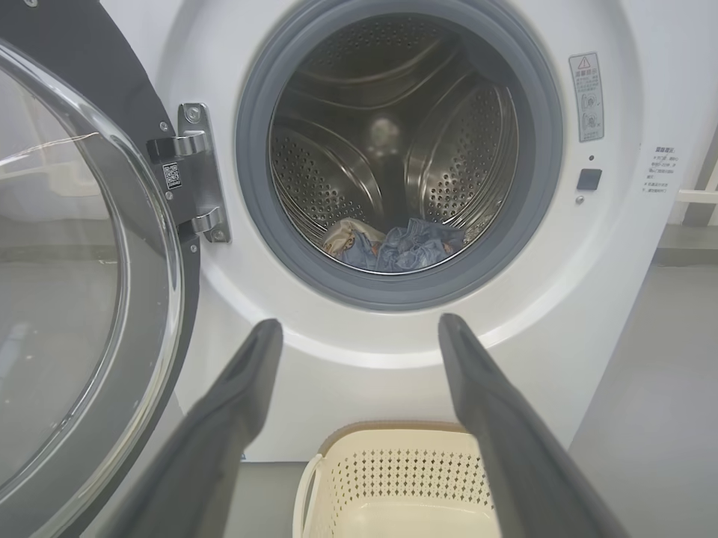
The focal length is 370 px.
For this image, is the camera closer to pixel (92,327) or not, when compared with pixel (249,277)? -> yes
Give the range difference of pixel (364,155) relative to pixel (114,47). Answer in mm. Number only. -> 462
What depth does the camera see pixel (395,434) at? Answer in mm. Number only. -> 491
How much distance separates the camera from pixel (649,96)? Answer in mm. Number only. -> 325
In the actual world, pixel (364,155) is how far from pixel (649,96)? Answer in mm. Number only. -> 478
